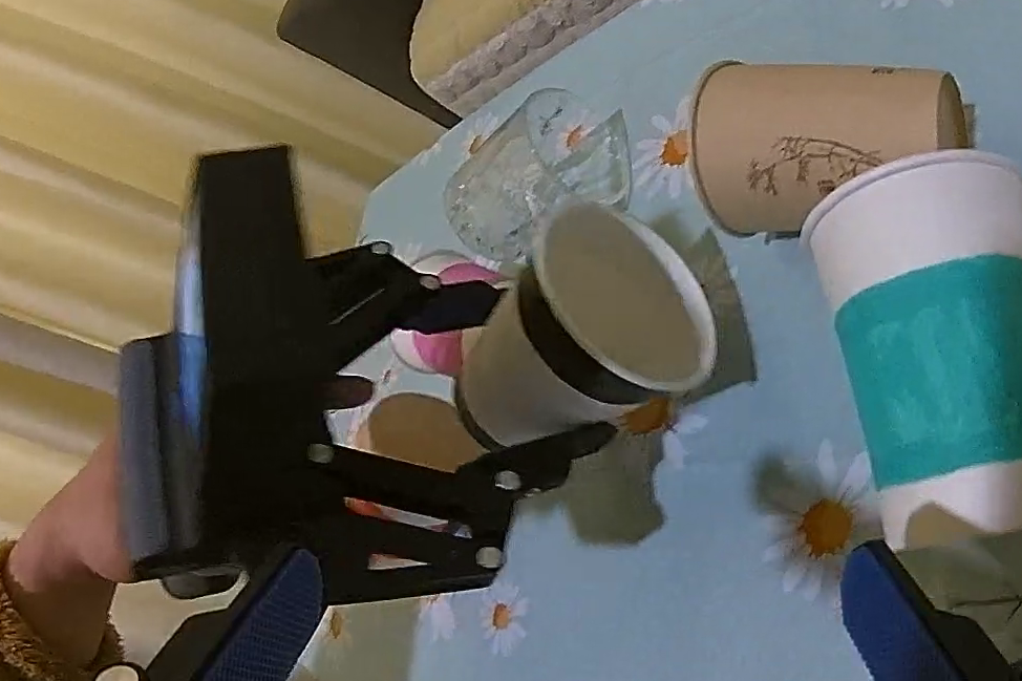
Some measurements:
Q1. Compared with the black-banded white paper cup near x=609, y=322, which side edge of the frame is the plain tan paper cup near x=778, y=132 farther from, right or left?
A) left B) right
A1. A

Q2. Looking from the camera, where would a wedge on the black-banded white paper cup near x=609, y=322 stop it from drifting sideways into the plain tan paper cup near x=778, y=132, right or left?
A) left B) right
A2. B

